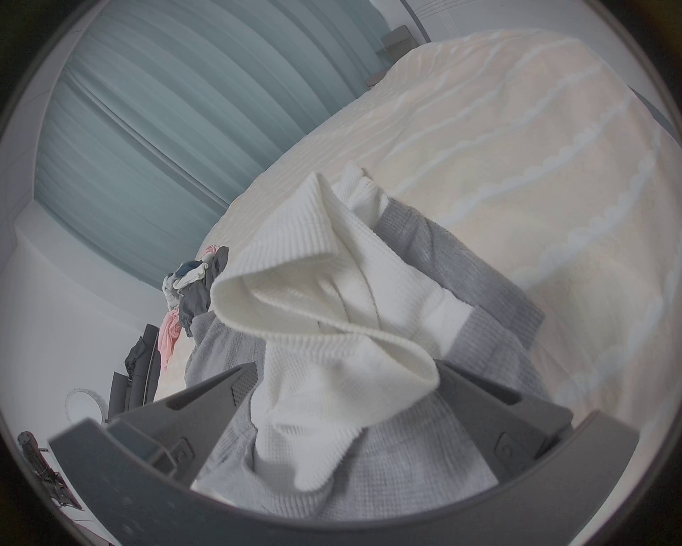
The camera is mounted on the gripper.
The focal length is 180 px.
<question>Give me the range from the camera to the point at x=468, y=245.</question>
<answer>12.2 cm</answer>
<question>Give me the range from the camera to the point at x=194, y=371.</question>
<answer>27.6 cm</answer>
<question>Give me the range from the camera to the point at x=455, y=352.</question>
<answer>8.8 cm</answer>
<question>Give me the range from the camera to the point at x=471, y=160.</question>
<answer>14.6 cm</answer>
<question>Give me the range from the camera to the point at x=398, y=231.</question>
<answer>13.7 cm</answer>
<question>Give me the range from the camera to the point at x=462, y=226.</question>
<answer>13.0 cm</answer>
